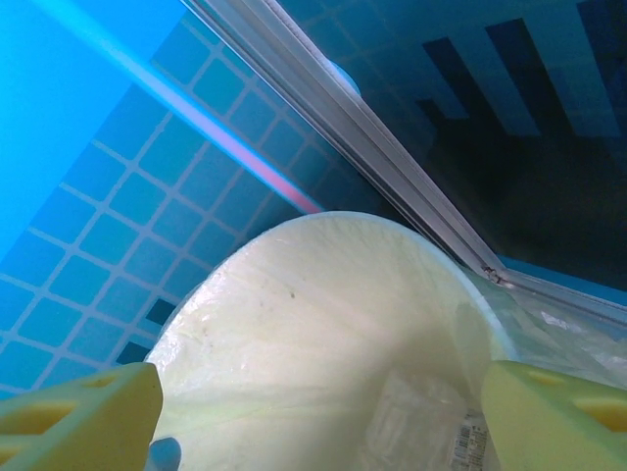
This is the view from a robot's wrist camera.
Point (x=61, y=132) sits 26cm from the camera.
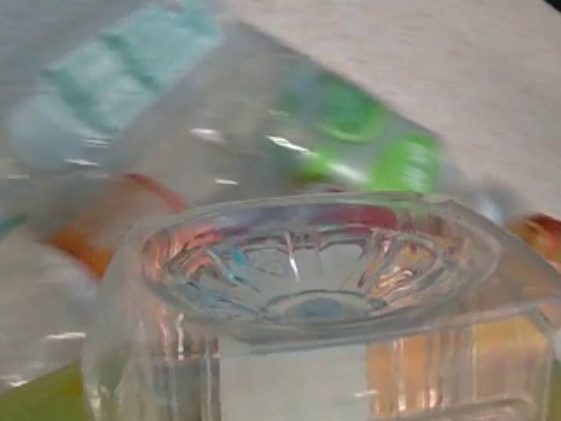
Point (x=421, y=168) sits 33cm from the camera.
